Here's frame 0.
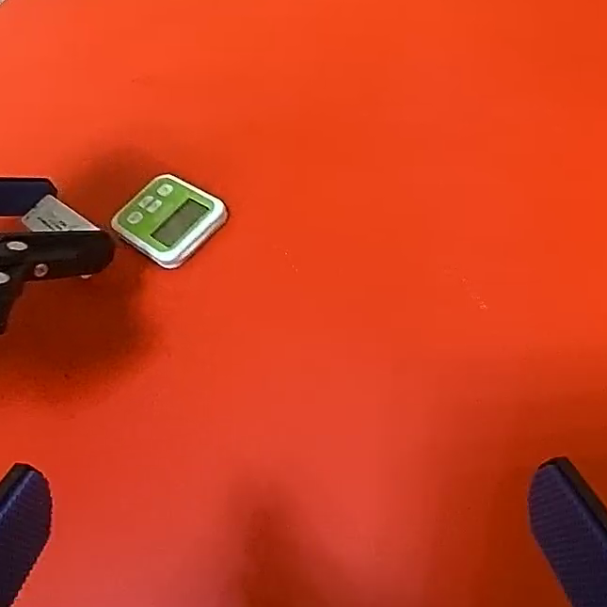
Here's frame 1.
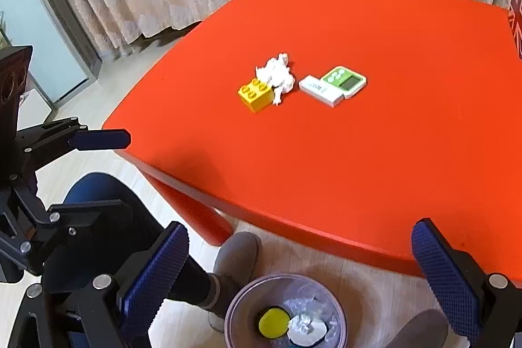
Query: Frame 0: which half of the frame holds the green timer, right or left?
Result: left
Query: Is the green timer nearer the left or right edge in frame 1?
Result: right
